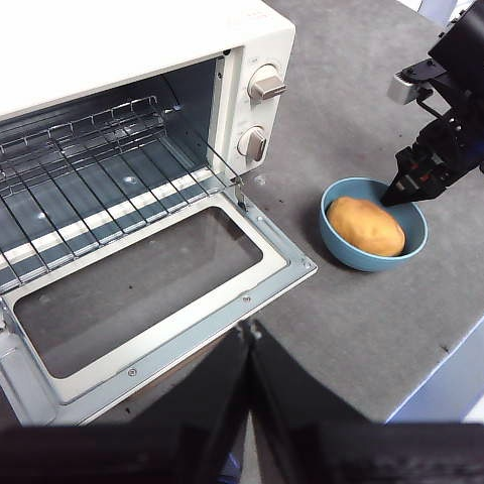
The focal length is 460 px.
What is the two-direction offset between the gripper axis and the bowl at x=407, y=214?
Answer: Right: 0.179 meters; down: 0.081 meters
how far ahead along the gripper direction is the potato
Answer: About 0.366 meters
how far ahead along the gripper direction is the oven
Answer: About 0.323 meters
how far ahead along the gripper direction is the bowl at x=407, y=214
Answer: About 0.393 meters
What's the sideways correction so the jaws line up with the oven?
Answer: Left: 0.153 meters
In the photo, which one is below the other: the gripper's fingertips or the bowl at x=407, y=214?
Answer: The gripper's fingertips
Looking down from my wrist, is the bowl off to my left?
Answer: No
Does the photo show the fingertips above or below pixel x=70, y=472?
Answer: Above
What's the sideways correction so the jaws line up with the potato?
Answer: Right: 0.120 meters
